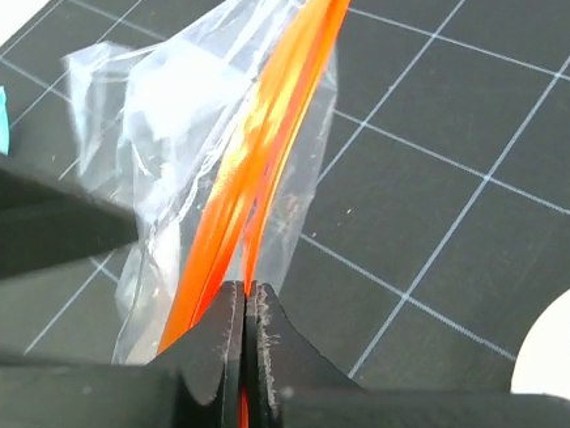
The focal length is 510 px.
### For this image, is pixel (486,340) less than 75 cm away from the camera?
Yes

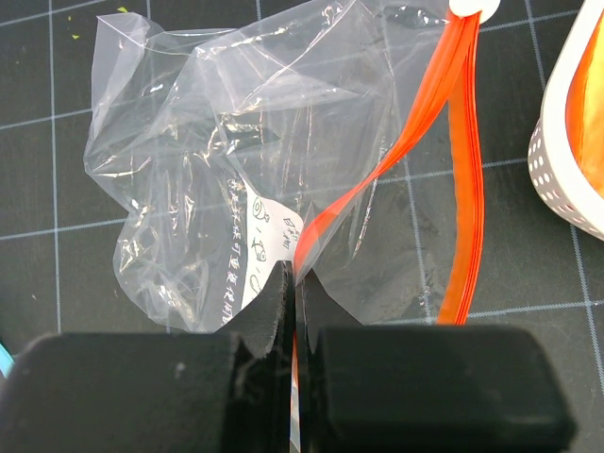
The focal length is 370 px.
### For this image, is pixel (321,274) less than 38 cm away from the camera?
Yes

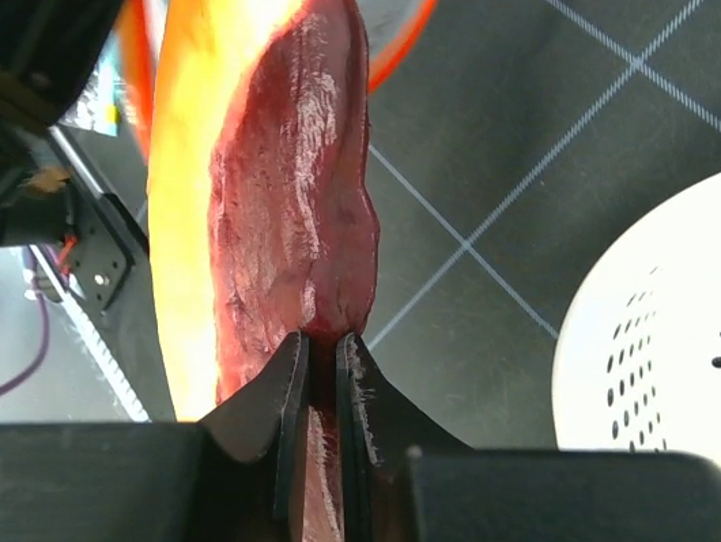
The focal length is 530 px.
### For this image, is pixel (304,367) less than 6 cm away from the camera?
No

